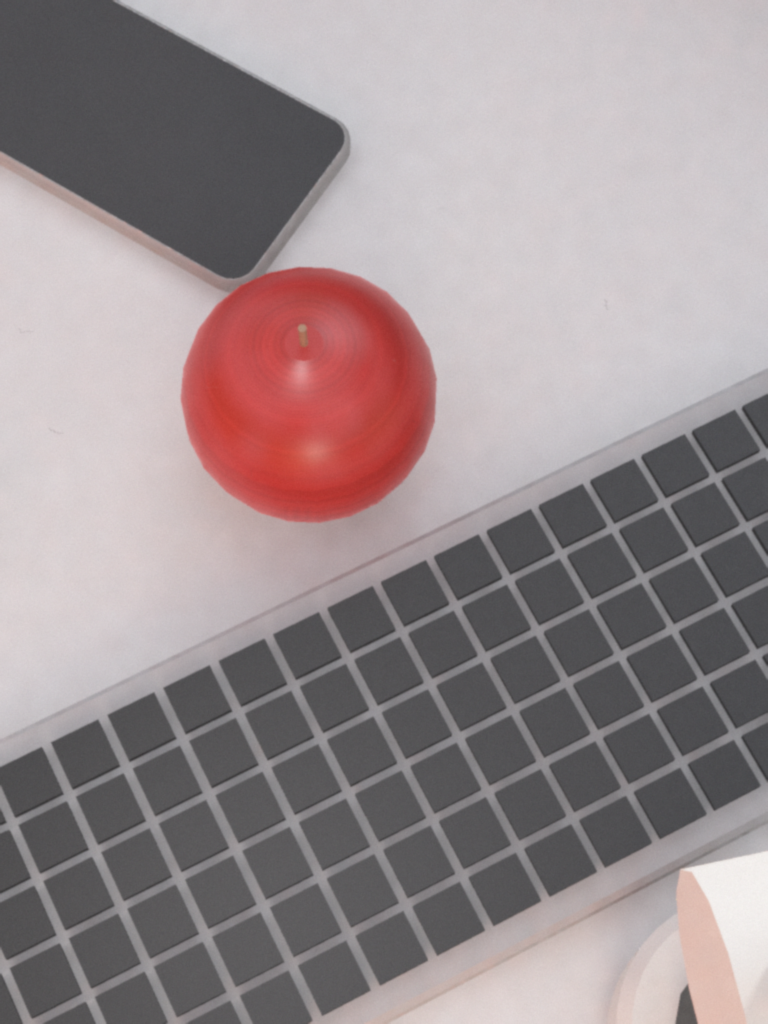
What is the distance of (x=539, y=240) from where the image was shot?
0.663m

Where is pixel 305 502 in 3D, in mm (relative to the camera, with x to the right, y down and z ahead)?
(-24, -3, 581)

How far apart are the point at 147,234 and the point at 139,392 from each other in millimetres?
57

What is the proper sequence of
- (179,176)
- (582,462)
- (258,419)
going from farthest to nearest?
(179,176) > (582,462) > (258,419)

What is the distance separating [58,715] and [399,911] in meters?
0.122

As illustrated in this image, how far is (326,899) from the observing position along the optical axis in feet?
1.866

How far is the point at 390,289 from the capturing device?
2.156ft

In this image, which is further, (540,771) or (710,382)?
(710,382)

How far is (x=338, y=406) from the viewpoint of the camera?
22.24 inches

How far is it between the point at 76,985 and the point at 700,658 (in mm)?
213

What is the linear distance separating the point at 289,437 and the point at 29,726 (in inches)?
4.86

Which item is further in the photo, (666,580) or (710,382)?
(710,382)

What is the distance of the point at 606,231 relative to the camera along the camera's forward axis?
0.664 metres

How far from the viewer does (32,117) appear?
67.3 centimetres

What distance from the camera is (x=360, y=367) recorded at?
0.568 meters

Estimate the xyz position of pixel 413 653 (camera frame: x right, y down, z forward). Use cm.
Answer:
(0.9, 4.4, 59.6)

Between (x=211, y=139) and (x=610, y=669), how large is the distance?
0.776 feet

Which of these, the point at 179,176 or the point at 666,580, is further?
the point at 179,176

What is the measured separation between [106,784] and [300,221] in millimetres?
210

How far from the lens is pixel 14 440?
0.638m

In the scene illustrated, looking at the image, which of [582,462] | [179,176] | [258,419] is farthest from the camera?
[179,176]

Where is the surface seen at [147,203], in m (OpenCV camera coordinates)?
(-0.082, -0.107, 0.660)

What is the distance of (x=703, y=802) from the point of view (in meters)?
0.578
